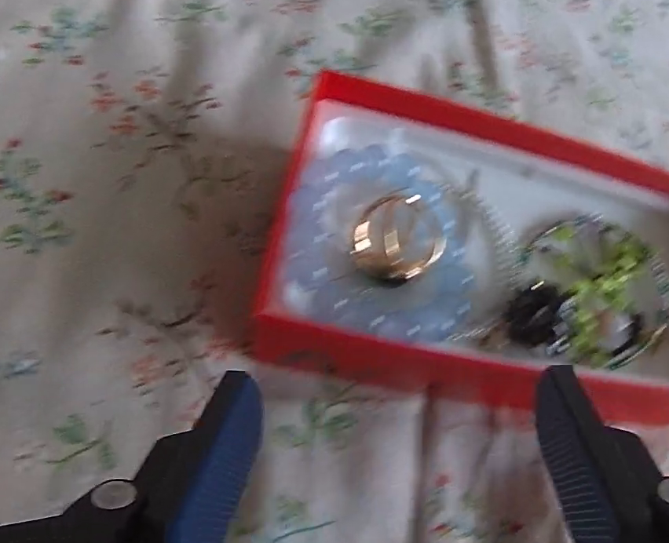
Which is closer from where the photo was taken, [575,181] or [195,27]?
[575,181]

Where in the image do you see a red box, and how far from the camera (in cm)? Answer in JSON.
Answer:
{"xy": [484, 382], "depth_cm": 18.1}

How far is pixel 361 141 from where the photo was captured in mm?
204

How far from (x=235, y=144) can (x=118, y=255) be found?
2.69 inches

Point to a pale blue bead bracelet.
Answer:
[323,195]

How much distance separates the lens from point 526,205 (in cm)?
21.0

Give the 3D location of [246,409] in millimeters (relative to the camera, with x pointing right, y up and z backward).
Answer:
(-17, -26, -106)

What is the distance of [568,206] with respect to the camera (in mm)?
211

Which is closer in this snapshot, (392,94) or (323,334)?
(323,334)

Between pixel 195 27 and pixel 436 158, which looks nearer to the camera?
pixel 436 158

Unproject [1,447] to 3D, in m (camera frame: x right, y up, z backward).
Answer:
(-0.114, -0.061, -0.167)

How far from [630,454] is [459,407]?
5.29 inches

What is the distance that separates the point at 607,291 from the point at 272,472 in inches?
5.32

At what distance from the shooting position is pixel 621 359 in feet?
0.616

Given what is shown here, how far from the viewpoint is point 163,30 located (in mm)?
247

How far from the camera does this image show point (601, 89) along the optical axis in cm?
29.7

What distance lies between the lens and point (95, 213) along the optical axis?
0.207m

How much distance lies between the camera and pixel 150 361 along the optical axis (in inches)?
7.53

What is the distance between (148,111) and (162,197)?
0.141ft

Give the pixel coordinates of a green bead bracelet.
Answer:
(605,278)
